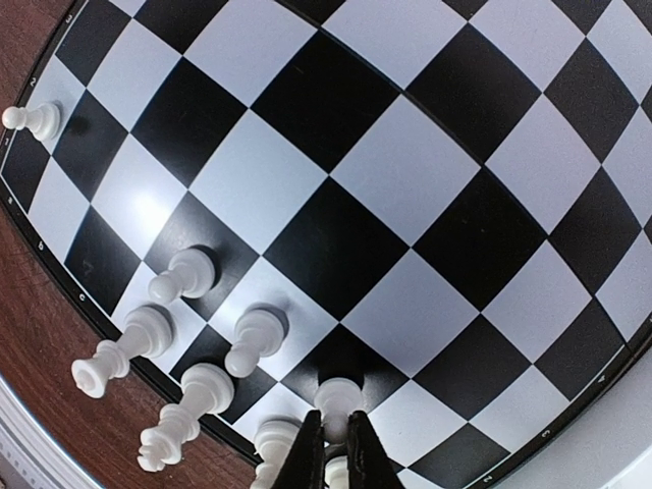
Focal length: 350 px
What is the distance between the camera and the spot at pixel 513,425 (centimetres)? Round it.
11 cm.

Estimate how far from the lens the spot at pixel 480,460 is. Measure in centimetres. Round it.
11 cm.

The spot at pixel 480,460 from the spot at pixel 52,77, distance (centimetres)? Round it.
24 cm.

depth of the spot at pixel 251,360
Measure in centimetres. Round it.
9 cm.

